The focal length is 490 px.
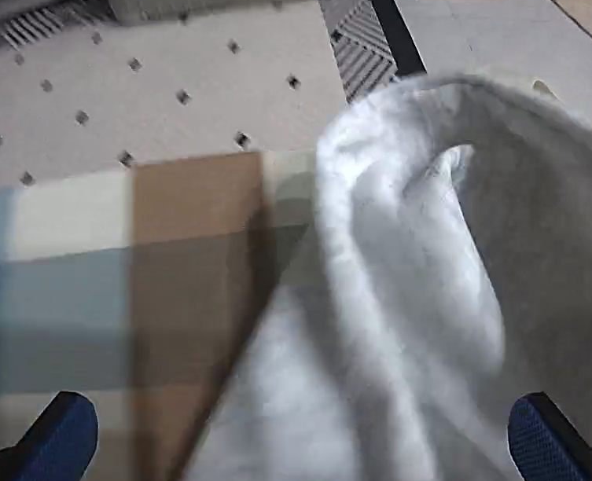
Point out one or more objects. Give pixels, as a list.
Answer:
- checked tabletop (27,291)

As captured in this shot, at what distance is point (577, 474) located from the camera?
70 millimetres

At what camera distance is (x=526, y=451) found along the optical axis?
3.69 inches

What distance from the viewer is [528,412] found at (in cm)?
9.5

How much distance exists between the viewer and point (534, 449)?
9.0 centimetres
